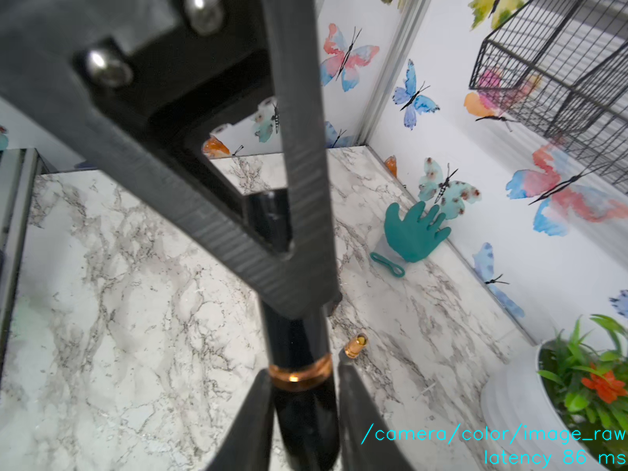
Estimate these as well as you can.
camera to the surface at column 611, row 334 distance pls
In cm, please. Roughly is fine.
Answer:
28
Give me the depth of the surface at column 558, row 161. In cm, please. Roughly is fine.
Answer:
44
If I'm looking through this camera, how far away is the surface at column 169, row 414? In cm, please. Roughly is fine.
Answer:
28
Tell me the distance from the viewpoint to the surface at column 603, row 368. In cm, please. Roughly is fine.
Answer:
27
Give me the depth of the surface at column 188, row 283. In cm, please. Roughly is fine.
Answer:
38
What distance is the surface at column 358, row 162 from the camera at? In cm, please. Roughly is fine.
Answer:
68
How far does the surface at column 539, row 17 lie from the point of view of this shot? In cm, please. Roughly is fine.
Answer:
40
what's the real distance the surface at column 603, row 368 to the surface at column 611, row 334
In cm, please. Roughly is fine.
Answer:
3
